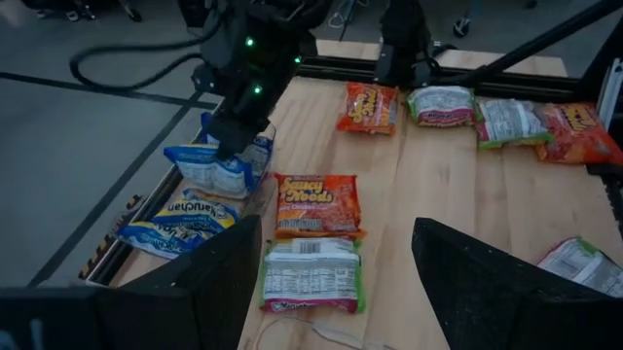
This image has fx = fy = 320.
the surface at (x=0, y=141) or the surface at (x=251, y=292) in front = surface at (x=251, y=292)
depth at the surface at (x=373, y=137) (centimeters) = 64.2
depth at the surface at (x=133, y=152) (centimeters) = 214.7
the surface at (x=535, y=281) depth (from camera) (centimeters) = 6.3
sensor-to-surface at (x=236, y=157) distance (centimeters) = 48.0
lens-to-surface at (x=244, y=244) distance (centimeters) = 8.5
